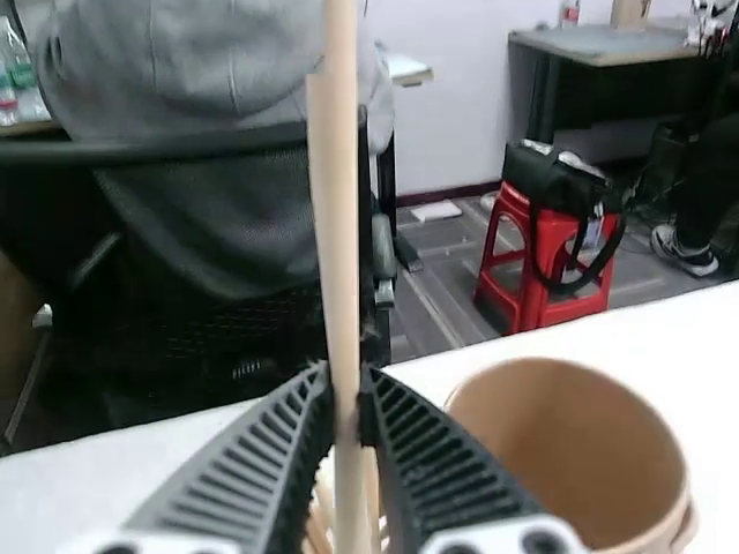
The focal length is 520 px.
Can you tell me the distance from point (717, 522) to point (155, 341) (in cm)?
62.8

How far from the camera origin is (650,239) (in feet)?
5.893

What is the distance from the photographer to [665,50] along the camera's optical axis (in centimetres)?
154.0

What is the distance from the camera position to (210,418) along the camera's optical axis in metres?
0.416

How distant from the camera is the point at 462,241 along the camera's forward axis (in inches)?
73.32

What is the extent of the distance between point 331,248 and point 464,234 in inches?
71.89

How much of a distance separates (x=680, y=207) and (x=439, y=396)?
62.66 inches

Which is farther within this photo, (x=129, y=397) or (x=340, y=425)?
(x=129, y=397)

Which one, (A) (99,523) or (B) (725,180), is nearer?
(A) (99,523)

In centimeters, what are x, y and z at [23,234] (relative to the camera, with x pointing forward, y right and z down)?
(59.3, -37.6, -4.0)

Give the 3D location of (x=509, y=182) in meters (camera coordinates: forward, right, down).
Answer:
(1.374, 0.397, -0.229)

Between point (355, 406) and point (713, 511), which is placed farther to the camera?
point (713, 511)

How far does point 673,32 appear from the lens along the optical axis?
5.557 ft

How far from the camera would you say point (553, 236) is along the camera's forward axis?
1.306m

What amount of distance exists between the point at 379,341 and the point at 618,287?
1140 mm

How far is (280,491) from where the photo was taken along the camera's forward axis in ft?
0.279

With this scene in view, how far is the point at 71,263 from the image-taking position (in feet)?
2.074
